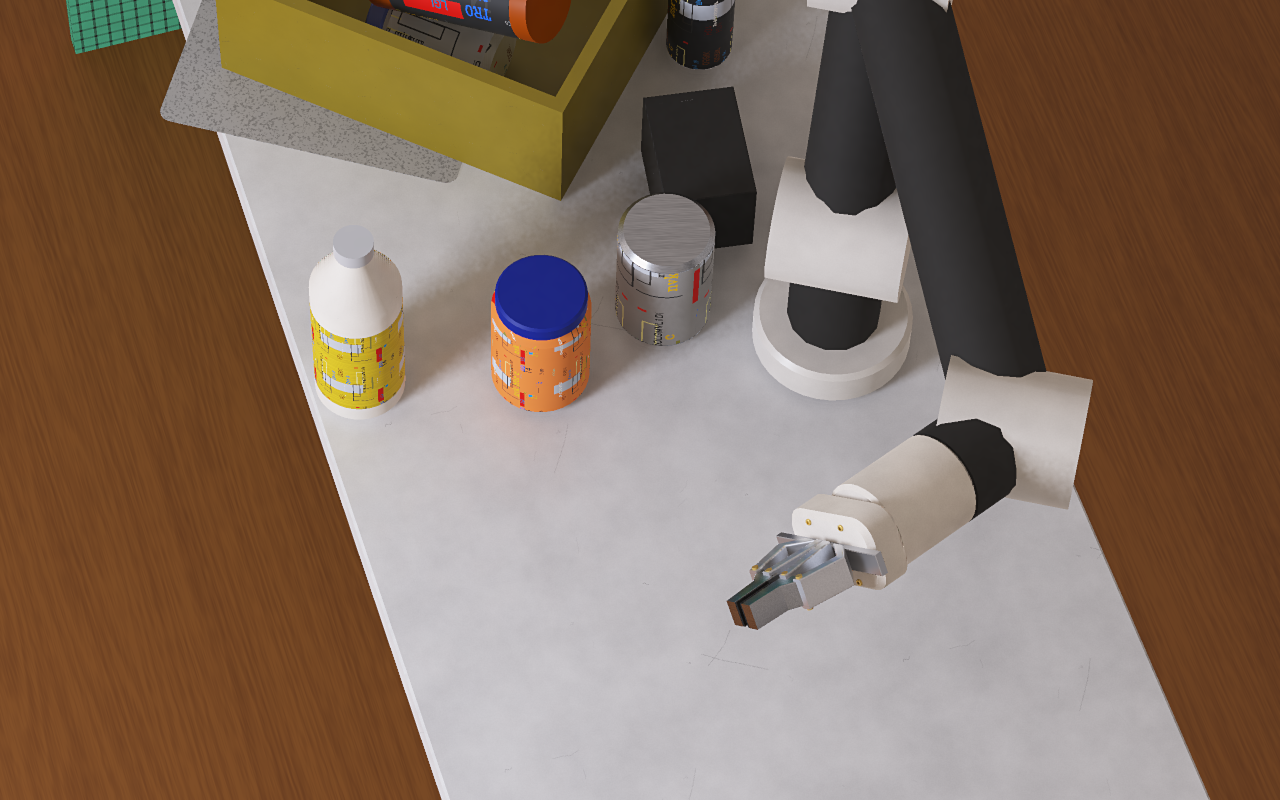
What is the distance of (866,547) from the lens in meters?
3.144

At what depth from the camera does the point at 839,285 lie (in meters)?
3.443

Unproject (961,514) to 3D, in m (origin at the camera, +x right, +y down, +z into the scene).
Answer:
(0.222, 0.079, 3.202)

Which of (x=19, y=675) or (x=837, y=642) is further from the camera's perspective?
(x=19, y=675)

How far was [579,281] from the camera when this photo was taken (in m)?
3.469

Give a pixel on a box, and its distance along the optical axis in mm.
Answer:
(702, 158), 3583 mm

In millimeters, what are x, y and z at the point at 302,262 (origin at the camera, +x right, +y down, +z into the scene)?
(-263, -107, 3611)

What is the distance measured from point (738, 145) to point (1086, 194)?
3.506ft

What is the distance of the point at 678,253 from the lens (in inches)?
137.48

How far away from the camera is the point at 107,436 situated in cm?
441.8

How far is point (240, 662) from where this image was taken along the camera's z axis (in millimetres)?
4293

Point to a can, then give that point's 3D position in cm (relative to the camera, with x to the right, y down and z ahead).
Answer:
(664,268), at (1.8, -9.9, 348.6)

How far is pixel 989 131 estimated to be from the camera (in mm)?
4631

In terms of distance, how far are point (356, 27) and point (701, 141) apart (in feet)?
0.923

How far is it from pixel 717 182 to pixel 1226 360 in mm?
1063

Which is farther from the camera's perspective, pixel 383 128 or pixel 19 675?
pixel 19 675

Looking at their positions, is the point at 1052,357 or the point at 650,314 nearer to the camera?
the point at 650,314

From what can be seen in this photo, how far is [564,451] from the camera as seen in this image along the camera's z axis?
3.526 metres

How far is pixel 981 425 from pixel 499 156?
0.580m
